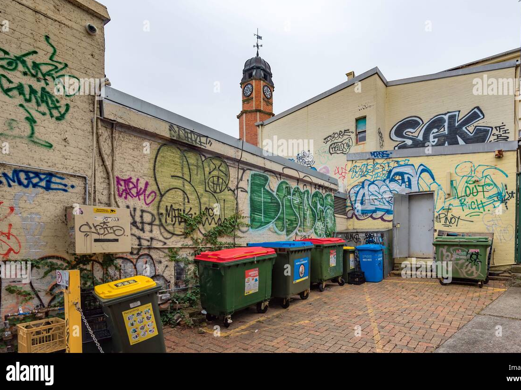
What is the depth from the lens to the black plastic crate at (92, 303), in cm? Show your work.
Edge pixels: (90, 289), (90, 317)
Real size across the line of sight ≈ 35.5 cm
Size in pixels = 317 - 289 = 28 px
Focal length ≈ 310 px
Distance from the camera = focal length × real size / size in pixels = 310 × 35.5 / 28 = 393.0 cm
